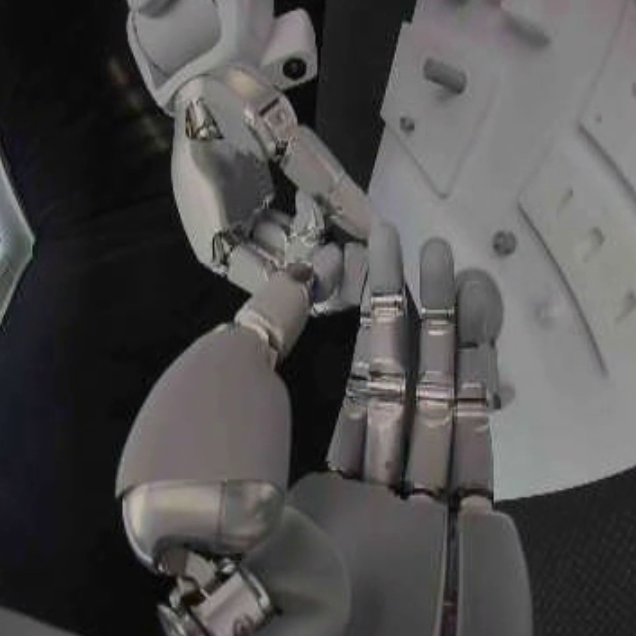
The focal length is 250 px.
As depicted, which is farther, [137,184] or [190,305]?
[137,184]

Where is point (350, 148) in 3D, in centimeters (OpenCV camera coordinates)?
(6.2, -26.1, 43.1)

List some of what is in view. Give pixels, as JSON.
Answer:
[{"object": "board", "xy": [620, 209]}]

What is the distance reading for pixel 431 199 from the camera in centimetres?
24.7

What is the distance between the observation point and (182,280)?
2.882ft

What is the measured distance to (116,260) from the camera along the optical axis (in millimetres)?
926

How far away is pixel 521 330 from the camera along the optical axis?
162mm

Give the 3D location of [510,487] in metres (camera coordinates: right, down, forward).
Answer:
(0.190, 0.130, 0.173)

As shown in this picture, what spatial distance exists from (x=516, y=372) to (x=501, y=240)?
9.3 cm

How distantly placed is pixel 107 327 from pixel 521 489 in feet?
3.94

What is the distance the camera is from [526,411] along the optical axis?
0.529 ft

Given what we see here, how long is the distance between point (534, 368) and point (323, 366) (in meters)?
0.57

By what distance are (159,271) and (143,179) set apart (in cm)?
58.3

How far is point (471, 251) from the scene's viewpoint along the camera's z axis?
0.676 ft

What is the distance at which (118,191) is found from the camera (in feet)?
3.53

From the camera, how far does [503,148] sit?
14.6cm

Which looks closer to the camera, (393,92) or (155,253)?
(393,92)

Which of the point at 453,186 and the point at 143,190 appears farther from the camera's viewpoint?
the point at 143,190
